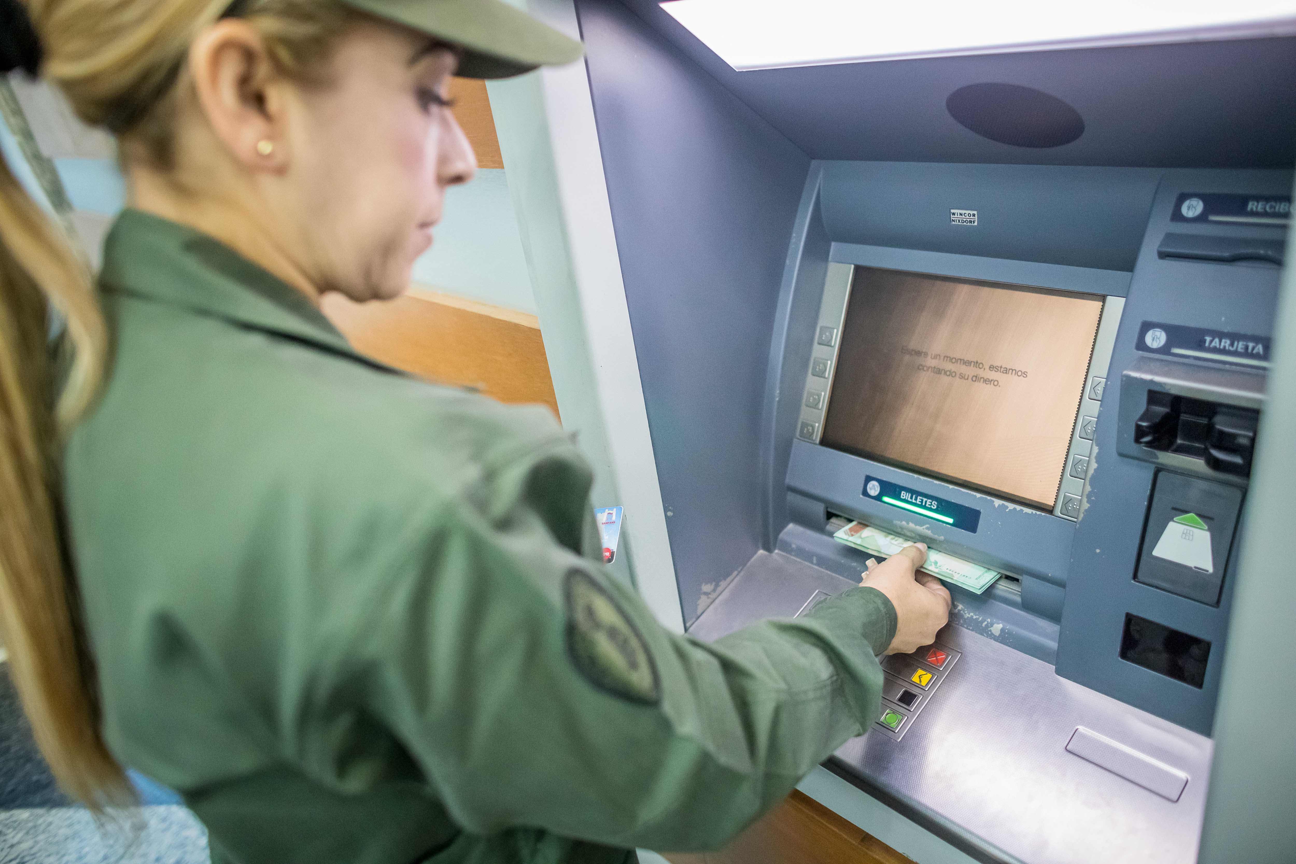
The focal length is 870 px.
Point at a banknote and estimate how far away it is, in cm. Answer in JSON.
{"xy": [933, 557], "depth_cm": 83.3}
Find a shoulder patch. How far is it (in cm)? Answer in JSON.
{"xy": [607, 643], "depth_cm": 41.2}
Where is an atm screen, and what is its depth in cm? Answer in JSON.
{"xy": [962, 378], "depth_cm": 82.1}
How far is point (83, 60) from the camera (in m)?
0.42
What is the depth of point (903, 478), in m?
0.85
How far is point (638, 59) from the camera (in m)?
0.71
